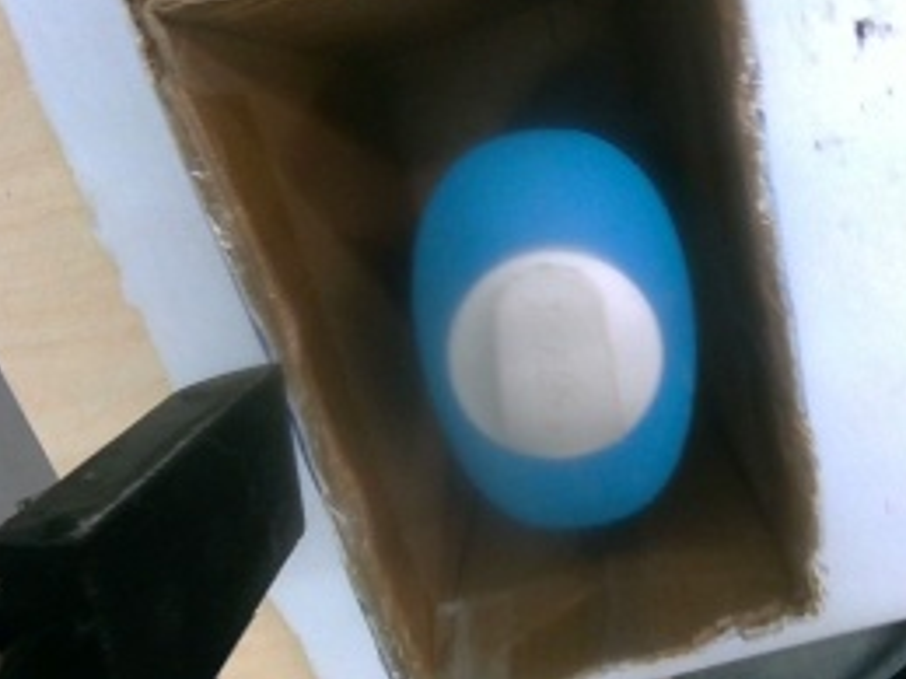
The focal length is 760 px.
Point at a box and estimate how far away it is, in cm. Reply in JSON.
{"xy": [491, 603], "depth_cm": 19.1}
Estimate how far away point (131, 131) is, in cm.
29.2
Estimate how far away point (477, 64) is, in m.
0.280
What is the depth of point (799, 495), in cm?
15.4
